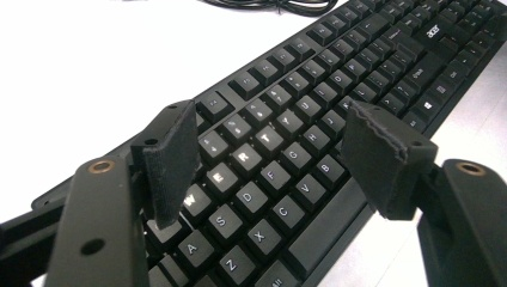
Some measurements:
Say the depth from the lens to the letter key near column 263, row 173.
roughly 15 centimeters
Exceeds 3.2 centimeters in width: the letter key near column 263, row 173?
nope
